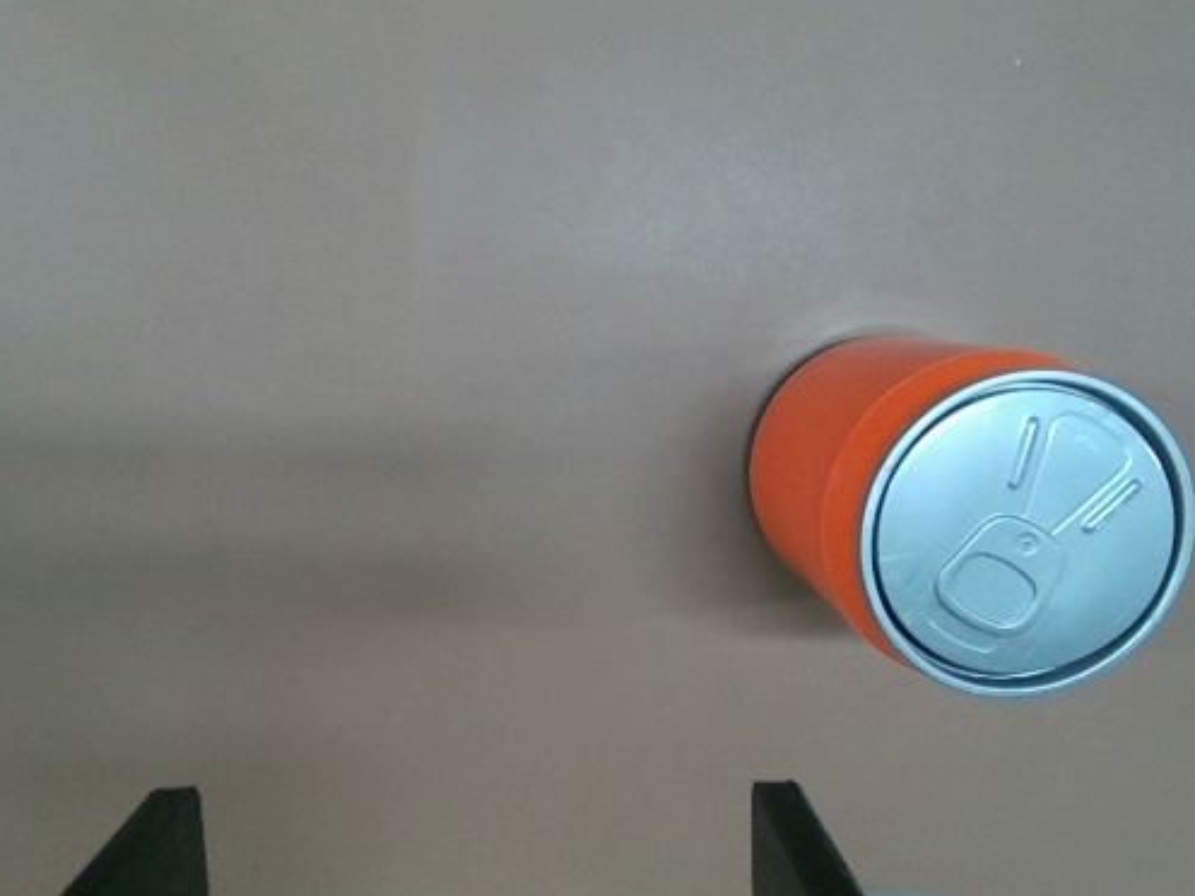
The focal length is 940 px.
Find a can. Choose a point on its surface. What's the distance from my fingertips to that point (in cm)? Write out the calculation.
Where the fingertips would meet: at (479, 798), depth ~ 16.4 cm
Can: at (986, 504), depth ~ 44.6 cm
Forward = object depth - fingertip depth = 44.6 - 16.4 = 28.2 cm
Right of the fingertips ~ 22.5 cm
Down from the fingertips ~ -3.8 cm
Straight-line distance = sqrt(forward**2 + right**2 + down**2) = sqrt(28.2**2 + 22.5**2 + (-3.8)**2) = 36.3 cm
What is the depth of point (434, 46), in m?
0.601
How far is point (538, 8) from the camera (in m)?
0.596
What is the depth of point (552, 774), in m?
0.691
